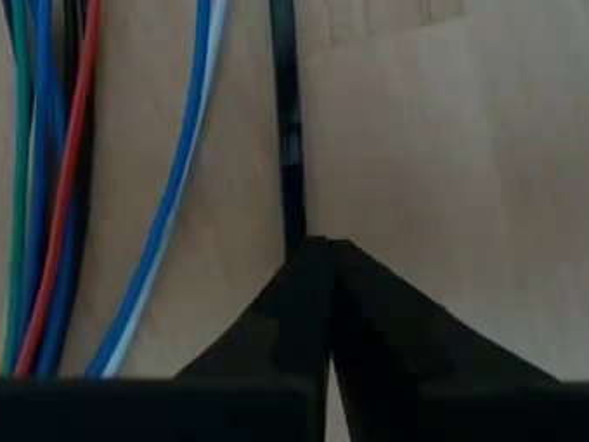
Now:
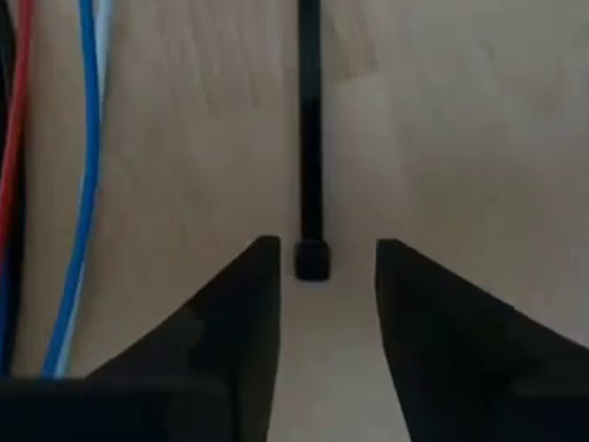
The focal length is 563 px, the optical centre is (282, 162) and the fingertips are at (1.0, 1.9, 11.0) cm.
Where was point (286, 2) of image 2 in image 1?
out of view
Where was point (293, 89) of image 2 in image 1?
[374, 31]
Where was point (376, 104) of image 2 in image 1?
[460, 55]
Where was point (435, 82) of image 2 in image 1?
[526, 33]
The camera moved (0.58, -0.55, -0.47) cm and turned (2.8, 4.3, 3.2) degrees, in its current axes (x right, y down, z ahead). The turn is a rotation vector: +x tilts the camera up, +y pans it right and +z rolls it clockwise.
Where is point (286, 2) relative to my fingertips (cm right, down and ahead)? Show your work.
In image 1: out of view, so can't triangulate
Depth by eye: about 11.4 cm
Right of the camera = (x - centre x) * depth / focal length = (286 - 282) * 11.4 / 563 = 0.1 cm
Down from the camera = (y - centre y) * depth / focal length = (2 - 162) * 11.4 / 563 = -3.2 cm
From the fingertips = (right, down, depth) - fingertips = (0.1, -3.2, 11.4) - (1.0, 1.9, 11.0) = (-0.9, -5.1, 0.4) cm
Between the fingers? no
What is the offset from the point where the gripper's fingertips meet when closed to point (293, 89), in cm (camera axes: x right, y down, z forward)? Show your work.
In image 1: (374, 31)
Lens distortion: small
Corrected for the turn = (374, 31) rotated by (-2.8, -4.3, -3.2) degrees = (324, 57)
Disparity in y = 57 - 89 = -32 px
Pixels from centre = 57 - 162 = -105 px
Depth = (focal length * move down - pixels from centre * move ahead) / disparity = (563 * (-0.55) - (-105) * (-0.47)) / (-32) = (-309.65 - 49.35) / (-32) = -359 / (-32) = 11.2 cm
Right of the camera = (x - centre x) * depth / focal length = (293 - 282) * 11.2 / 563 = 0.2 cm
Down from the camera = (y - centre y) * depth / focal length = (89 - 162) * 11.2 / 563 = -1.5 cm
From the fingertips = (right, down, depth) - fingertips = (0.2, -1.5, 11.2) - (1.0, 1.9, 11.0) = (-0.8, -3.4, 0.2) cm
Between the fingers? no
